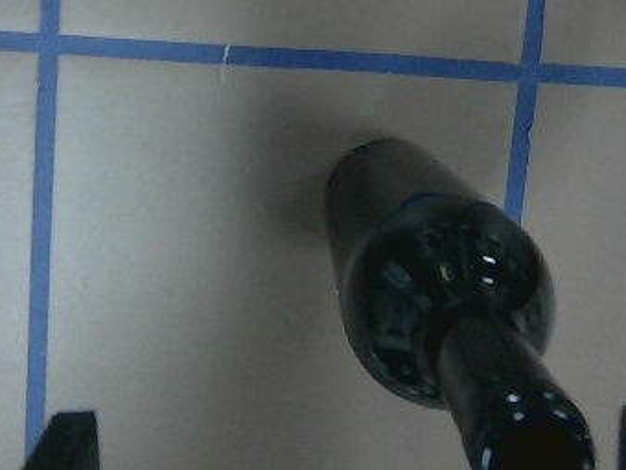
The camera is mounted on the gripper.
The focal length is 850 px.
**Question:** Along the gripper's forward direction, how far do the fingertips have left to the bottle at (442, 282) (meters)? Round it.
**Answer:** approx. 0.10 m

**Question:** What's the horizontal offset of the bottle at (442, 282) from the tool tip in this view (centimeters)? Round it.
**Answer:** 4 cm right

